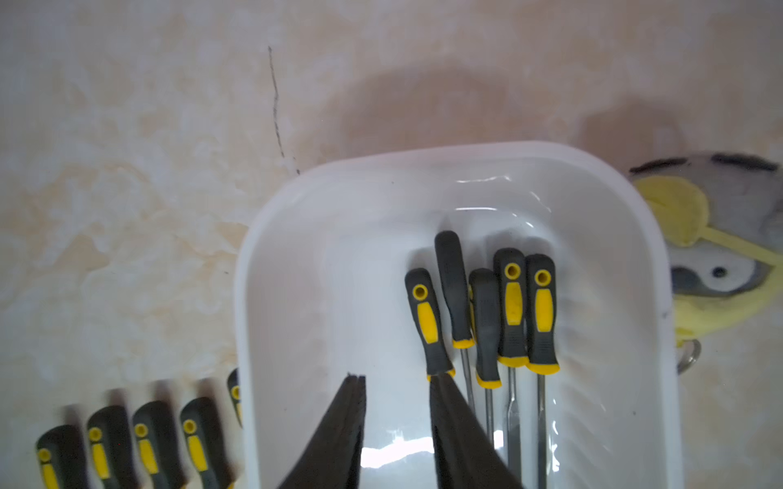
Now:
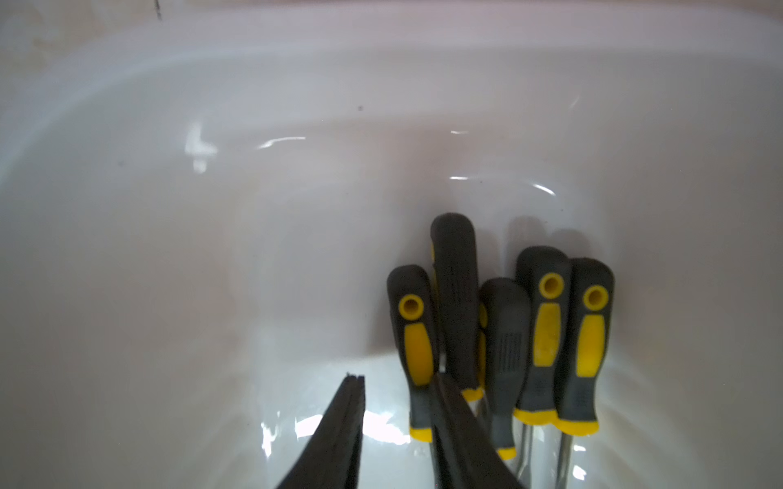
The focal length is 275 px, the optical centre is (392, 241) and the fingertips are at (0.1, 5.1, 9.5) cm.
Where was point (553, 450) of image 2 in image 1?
[535, 389]
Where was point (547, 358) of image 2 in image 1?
[515, 319]
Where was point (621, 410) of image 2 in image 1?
[576, 358]
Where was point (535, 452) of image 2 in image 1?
[520, 386]
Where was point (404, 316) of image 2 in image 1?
[416, 298]
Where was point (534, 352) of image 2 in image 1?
[506, 315]
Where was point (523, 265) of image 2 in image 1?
[495, 260]
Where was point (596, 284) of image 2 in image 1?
[542, 268]
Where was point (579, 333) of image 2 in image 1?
[535, 302]
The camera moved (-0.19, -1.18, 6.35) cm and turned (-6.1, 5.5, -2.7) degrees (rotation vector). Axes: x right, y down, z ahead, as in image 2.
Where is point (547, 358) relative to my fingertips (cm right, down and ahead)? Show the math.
Same point in image 1: (515, 319)
Lens distortion: small
With the camera's turn undone = (515, 319) rotated by (6.1, -5.5, 2.7) degrees = (479, 291)
Disparity in x = 479 - 547 = -68 px
Pixels from centre = 479 - 392 = 87 px
Depth = (focal length * move right - pixels from centre * move ahead) / disparity = (275 * (-0.19) - 87 * 6.35) / (-68) = (-52.25 - 552.45) / (-68) = -604.7 / (-68) = 8.9 cm
Right of the camera ~ 5.0 cm
Down from the camera ~ 3.5 cm
From the fingertips = (right, down, depth) - fingertips = (5.0, 3.5, 8.9) - (0.1, 5.1, 9.5) = (4.9, -1.6, -0.6) cm
Between the fingers? maybe
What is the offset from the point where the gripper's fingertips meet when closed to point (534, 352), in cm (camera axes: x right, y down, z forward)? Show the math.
Same point in image 1: (506, 315)
Lens distortion: small
With the camera's turn undone = (506, 315) rotated by (6.1, -5.5, 2.7) degrees = (471, 287)
Disparity in y = 287 - 352 = -65 px
Pixels from centre = 287 - 241 = 46 px
Depth = (focal length * move down - pixels from centre * move ahead) / disparity = (275 * (-1.18) - 46 * 6.35) / (-65) = (-324.5 - 292.1) / (-65) = -616.6 / (-65) = 9.5 cm
Right of the camera ~ 4.9 cm
Down from the camera ~ 3.6 cm
From the fingertips = (right, down, depth) - fingertips = (4.9, 3.6, 9.5) - (0.1, 5.1, 9.5) = (4.8, -1.5, 0.0) cm
Between the fingers? maybe
